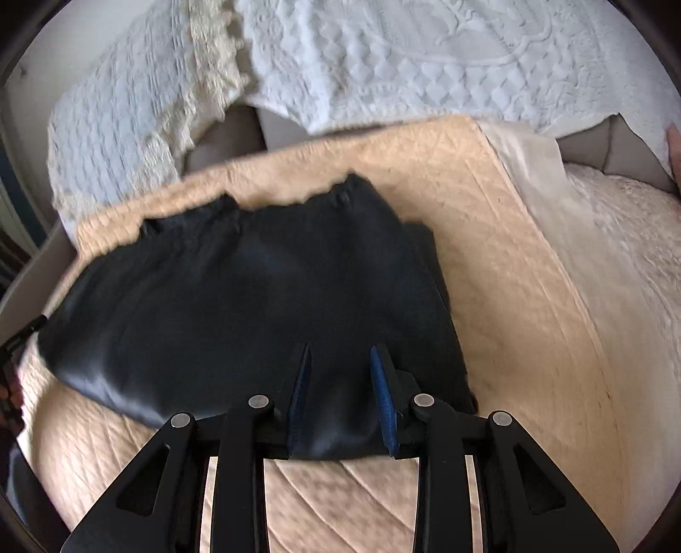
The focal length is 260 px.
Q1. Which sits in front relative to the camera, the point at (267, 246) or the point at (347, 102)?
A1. point at (267, 246)

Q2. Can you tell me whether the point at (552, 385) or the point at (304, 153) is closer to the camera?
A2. point at (552, 385)

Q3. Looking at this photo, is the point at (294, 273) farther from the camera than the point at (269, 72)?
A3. No

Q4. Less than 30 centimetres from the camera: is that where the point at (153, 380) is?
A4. Yes

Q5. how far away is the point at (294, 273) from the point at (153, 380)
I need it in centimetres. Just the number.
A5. 14.4

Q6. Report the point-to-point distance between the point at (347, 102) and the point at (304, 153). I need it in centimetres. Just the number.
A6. 10.1

